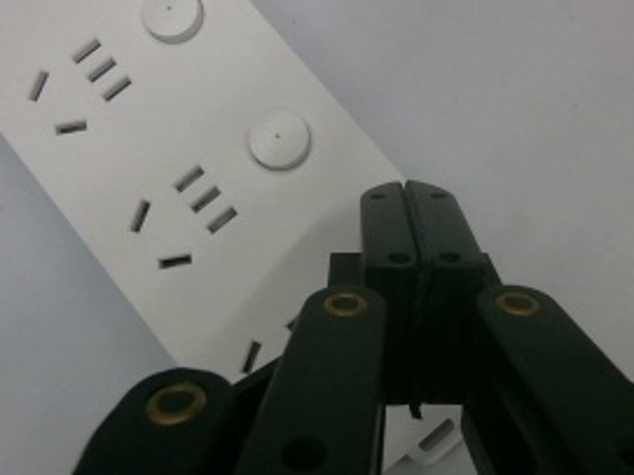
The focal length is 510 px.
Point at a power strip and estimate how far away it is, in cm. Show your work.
Location: (204, 162)
Opposite edges: (45, 187), (264, 19)
Apparent size = sqrt((264 - 45)**2 + (187 - 19)**2) = 276 px
Physical size ~ 6.8 cm
Depth = focal length * physical size / apparent size = 510 * 6.8 / 276 = 12.6 cm
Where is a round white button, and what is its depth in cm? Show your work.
Location: (171, 8)
Opposite edges: (145, 26), (198, 0)
Apparent size = sqrt((198 - 145)**2 + (26 - 0)**2) = 59 px
Physical size ~ 1.4 cm
Depth = focal length * physical size / apparent size = 510 * 1.4 / 59 = 12.1 cm
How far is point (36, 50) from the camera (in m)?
0.127
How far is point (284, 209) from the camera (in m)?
0.121
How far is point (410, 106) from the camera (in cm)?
15.3
